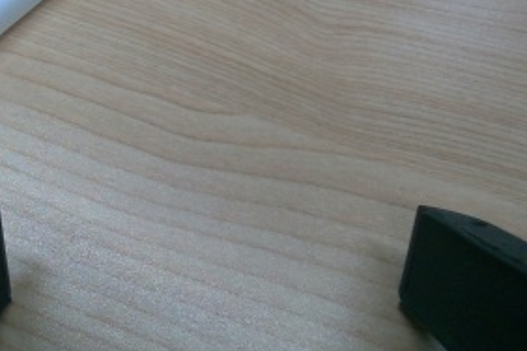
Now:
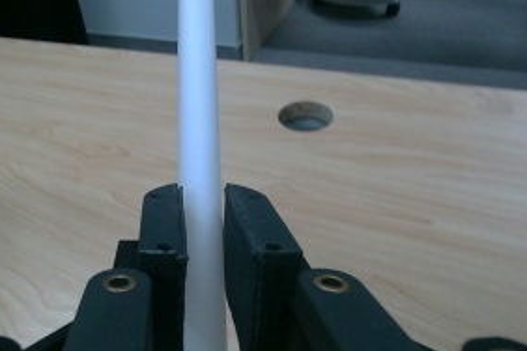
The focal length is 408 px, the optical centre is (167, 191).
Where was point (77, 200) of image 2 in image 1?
out of view
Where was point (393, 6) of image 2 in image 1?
out of view
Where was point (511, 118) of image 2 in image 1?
out of view
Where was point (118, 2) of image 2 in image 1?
out of view
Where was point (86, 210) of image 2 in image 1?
out of view
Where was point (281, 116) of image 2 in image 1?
out of view
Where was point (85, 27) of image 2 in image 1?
out of view
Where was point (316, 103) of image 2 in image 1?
out of view
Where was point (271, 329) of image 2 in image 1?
on the gripper
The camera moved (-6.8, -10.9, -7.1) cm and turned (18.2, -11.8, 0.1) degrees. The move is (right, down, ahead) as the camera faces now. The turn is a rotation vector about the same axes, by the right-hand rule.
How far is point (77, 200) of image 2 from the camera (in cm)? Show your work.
Same point in image 1: out of view, so can't triangulate
Depth ≈ 34.8 cm
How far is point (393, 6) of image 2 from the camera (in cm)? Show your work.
Same point in image 1: out of view, so can't triangulate
Depth ≈ 166.3 cm
